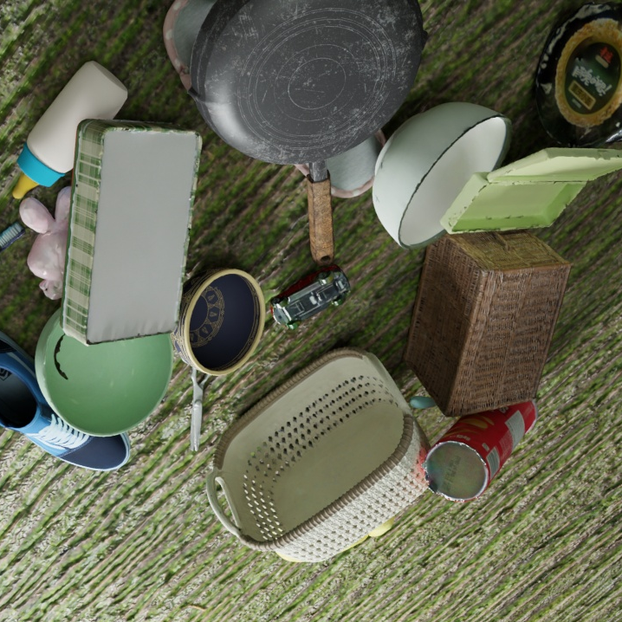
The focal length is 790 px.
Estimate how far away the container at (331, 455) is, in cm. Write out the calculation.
Opposite edges: (222, 525), (406, 400)
Real span: about 25.5 cm
Span in the image = sqrt((406 - 222)^2 + (525 - 400)^2) = 222 px
Depth = focal length * real span / span in the image = 790 * 25.5 / 222 = 90.7 cm
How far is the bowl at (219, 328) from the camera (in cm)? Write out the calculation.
Opposite edges: (221, 269), (220, 375)
Real span: about 11.2 cm
Span in the image = sqrt((221 - 220)^2 + (375 - 269)^2) = 106 px
Depth = focal length * real span / span in the image = 790 * 11.2 / 106 = 83.5 cm
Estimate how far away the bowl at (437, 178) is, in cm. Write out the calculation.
Opposite edges: (500, 114), (395, 242)
Real span: about 16.4 cm
Span in the image = sqrt((500 - 395)^2 + (242 - 114)^2) = 166 px
Depth = focal length * real span / span in the image = 790 * 16.4 / 166 = 78.0 cm
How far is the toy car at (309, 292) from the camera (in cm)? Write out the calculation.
Opposite edges: (272, 316), (346, 276)
Real span: about 9.2 cm
Span in the image = sqrt((346 - 272)^2 + (316 - 276)^2) = 84 px
Depth = focal length * real span / span in the image = 790 * 9.2 / 84 = 86.5 cm
